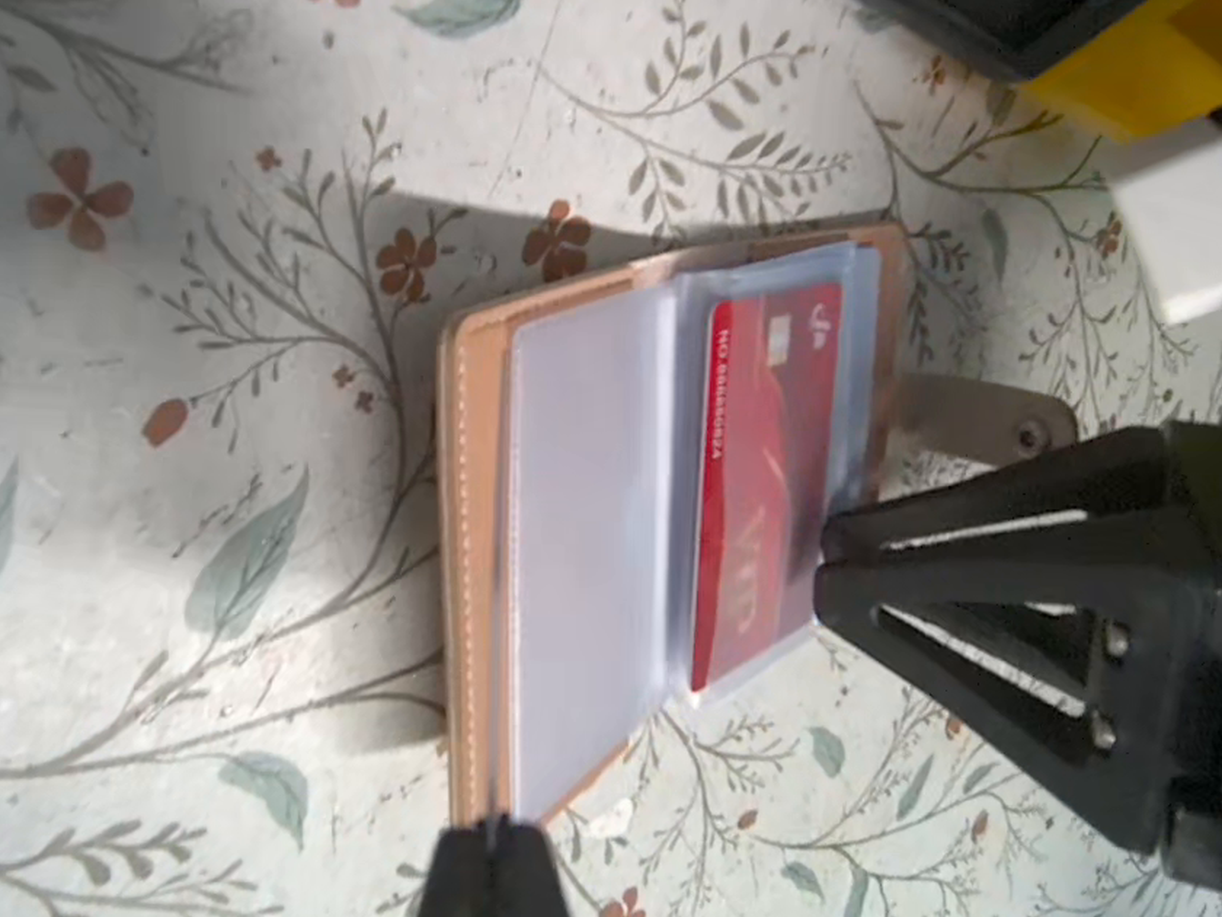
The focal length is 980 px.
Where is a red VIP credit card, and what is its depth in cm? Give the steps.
Pixel: (768, 338)
Edge pixels: (757, 656), (777, 295)
Span in pixels = sqrt((777 - 757)^2 + (656 - 295)^2) = 362 px
Physical span: about 8.6 cm
Depth = focal length * physical span / span in pixels = 980 * 8.6 / 362 = 23.3 cm
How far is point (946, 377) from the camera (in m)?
0.271
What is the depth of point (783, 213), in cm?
23.6
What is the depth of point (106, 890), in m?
0.168
